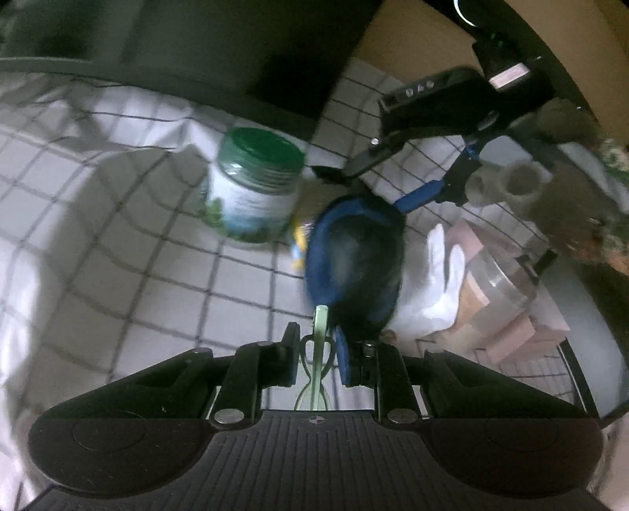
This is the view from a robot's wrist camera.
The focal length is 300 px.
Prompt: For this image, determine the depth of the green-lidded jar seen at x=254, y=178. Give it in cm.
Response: ~20.2 cm

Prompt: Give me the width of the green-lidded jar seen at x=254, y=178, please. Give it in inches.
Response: ~2.8 in

